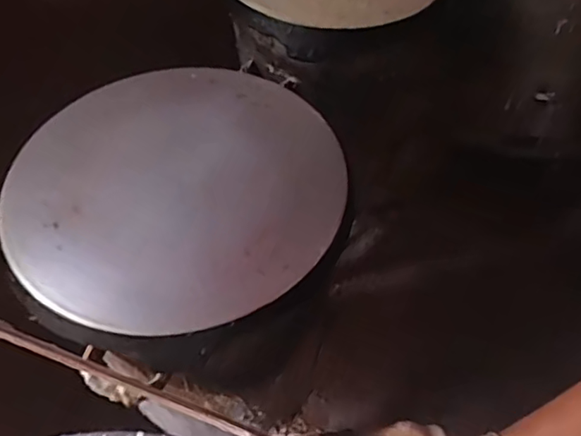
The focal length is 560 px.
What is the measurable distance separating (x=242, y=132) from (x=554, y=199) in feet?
3.373

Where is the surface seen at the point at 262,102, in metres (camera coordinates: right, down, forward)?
(-0.035, -0.149, 0.727)

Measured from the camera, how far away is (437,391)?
1567 mm

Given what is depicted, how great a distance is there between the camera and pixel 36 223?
63.3 centimetres

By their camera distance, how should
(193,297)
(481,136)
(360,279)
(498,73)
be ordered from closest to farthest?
(193,297) → (498,73) → (481,136) → (360,279)

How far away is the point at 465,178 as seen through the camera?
54.54 inches

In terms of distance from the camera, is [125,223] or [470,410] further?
[470,410]

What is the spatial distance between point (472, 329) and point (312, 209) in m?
1.108

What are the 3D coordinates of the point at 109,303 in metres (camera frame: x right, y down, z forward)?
(-0.179, 0.086, 0.578)

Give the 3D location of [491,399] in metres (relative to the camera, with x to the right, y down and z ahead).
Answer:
(0.582, 0.528, 1.558)

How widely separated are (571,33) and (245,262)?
87.6cm

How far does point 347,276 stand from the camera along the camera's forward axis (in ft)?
4.987

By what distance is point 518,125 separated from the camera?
1249 millimetres

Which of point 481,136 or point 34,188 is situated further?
point 481,136

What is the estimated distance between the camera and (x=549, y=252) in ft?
4.800

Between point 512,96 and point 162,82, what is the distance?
2.547 ft

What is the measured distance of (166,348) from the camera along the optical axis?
1.855ft

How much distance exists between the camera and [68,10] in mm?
1318

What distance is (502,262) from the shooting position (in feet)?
4.909

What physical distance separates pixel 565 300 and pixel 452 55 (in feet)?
2.700

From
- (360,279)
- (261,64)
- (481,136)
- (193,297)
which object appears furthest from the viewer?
(360,279)

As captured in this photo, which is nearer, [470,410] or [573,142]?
[573,142]

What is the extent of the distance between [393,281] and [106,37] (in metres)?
0.959
